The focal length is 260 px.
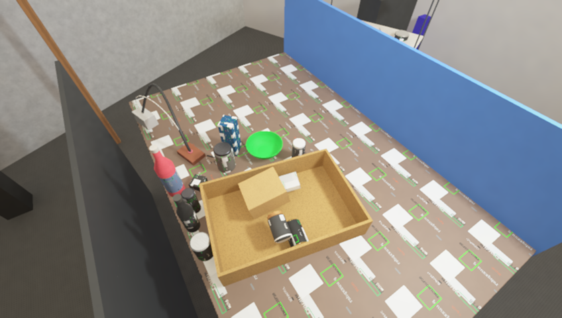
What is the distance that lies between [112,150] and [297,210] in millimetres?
1178

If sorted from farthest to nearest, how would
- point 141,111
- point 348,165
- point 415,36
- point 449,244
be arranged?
point 415,36
point 141,111
point 348,165
point 449,244

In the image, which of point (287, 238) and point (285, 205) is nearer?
point (287, 238)

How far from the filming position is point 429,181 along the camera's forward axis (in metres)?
1.273

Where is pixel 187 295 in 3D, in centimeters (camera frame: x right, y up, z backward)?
(-60.8, -88.2, -170.1)

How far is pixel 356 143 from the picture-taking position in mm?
1433

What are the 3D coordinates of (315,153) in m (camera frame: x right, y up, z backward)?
(0.163, 0.026, -1.228)

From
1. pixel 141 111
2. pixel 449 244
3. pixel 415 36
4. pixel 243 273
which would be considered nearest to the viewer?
pixel 243 273

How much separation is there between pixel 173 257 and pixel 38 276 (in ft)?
3.156

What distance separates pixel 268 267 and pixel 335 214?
0.369 meters

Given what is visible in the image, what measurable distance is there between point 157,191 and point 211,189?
1417 mm

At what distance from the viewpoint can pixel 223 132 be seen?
1.252 metres

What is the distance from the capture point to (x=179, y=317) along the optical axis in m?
1.250

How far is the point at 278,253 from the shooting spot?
0.925 m

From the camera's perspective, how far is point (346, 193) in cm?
113.7

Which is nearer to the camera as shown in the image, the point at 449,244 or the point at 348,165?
the point at 449,244

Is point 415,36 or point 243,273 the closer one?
point 243,273

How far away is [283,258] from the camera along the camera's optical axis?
37.92 inches

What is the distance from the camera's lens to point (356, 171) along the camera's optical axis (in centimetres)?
131.0

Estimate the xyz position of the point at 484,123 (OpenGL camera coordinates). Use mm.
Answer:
(794, 139, -1025)

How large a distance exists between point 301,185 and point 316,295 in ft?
1.566

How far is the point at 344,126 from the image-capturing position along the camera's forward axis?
59.70 inches

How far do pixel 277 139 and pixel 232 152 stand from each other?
0.274 m
